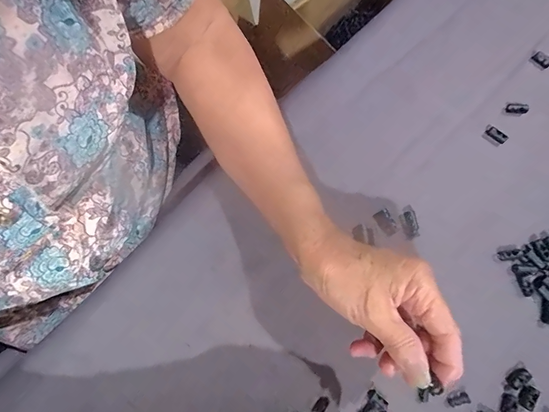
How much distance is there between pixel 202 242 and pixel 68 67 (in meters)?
0.17

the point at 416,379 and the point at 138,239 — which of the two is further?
the point at 138,239

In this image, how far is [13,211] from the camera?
20.5 cm

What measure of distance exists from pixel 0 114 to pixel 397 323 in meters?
0.27

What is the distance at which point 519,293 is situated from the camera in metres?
0.31

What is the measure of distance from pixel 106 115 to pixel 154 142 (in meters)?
0.13

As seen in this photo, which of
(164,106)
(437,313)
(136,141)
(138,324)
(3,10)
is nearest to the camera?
(3,10)

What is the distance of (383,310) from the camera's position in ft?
0.74

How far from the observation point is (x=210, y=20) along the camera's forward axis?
29.0cm

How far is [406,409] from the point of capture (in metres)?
0.29

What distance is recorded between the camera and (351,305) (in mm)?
229

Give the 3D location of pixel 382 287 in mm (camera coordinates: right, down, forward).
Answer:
(71, 54, 229)

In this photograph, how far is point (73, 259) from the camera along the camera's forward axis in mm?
273

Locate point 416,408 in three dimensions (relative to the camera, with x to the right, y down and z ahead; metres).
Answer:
(0.118, 0.168, 0.287)

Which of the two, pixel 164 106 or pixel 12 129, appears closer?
pixel 12 129

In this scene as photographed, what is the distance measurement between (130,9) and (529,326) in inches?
16.09

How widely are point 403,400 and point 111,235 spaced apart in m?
0.30

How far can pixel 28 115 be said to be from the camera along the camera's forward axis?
0.613 feet

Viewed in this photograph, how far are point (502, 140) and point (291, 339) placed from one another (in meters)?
0.28

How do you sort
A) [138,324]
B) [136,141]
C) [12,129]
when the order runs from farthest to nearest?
[136,141] > [138,324] > [12,129]

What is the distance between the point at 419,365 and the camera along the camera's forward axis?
23.0cm

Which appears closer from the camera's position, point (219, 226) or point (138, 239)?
point (219, 226)

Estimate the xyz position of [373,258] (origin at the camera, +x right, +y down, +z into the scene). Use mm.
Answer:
(67, 36, 236)
